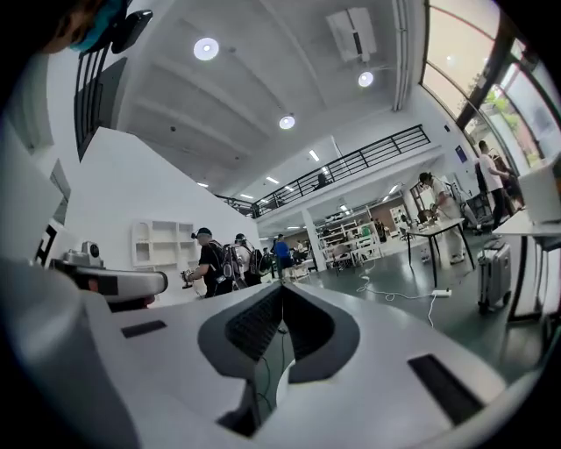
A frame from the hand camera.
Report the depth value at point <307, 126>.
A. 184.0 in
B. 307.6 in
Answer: A. 184.0 in
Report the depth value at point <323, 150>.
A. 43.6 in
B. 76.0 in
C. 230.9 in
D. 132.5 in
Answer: C. 230.9 in
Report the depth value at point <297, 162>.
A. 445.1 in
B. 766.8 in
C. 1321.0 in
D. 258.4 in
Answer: D. 258.4 in
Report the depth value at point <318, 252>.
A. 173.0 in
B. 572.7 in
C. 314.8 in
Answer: A. 173.0 in
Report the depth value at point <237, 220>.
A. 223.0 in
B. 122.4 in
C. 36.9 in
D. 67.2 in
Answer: B. 122.4 in
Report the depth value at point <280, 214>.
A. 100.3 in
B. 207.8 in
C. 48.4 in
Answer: B. 207.8 in
